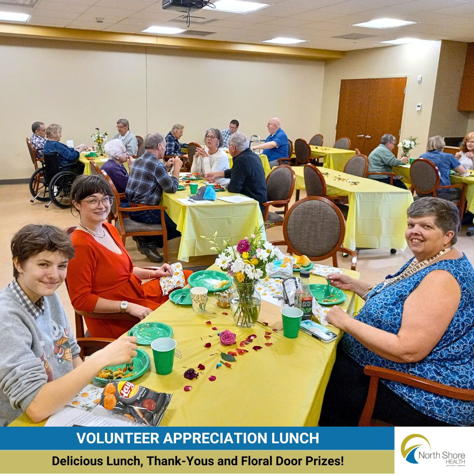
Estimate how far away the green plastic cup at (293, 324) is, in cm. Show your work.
Edge pixels: (291, 306), (291, 338)
Physical size ≈ 12.3 cm
Size in pixels = 338 − 306 = 32 px
Focal length ≈ 430 px
Depth = focal length × physical size / size in pixels = 430 × 12.3 / 32 = 165.3 cm
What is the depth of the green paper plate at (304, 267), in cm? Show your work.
Edge pixels: (293, 268), (313, 265)
Physical size ≈ 11.1 cm
Size in pixels = √((313 − 293)² + (268 − 265)²) = 20 px
Depth = focal length × physical size / size in pixels = 430 × 11.1 / 20 = 238.7 cm
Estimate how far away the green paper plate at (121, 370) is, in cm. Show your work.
Edge pixels: (94, 383), (145, 351)
Physical size ≈ 20.1 cm
Size in pixels = √((145 − 94)² + (383 − 351)²) = 60 px
Depth = focal length × physical size / size in pixels = 430 × 20.1 / 60 = 144.1 cm
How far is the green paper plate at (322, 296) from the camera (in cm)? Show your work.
Edge pixels: (311, 294), (346, 296)
Physical size ≈ 16.4 cm
Size in pixels = √((346 − 311)² + (296 − 294)²) = 35 px
Depth = focal length × physical size / size in pixels = 430 × 16.4 / 35 = 201.5 cm
